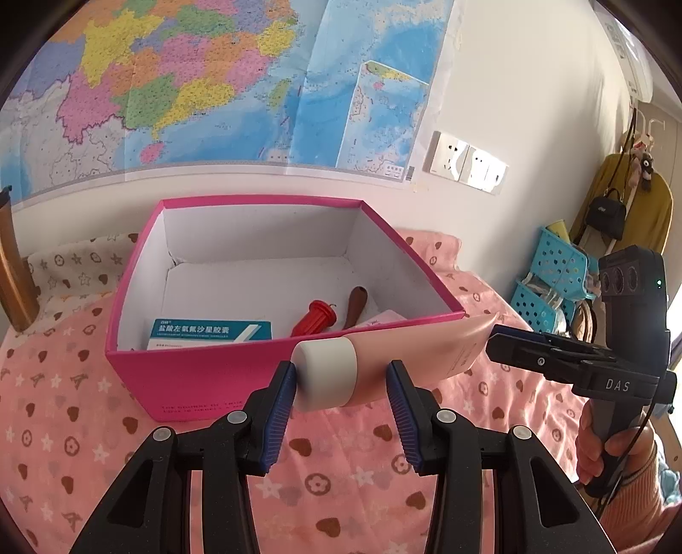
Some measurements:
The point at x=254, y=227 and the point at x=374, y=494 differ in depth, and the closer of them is the point at x=374, y=494.
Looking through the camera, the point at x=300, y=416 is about 0.224 m away.
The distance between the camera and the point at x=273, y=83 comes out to 0.251 m.
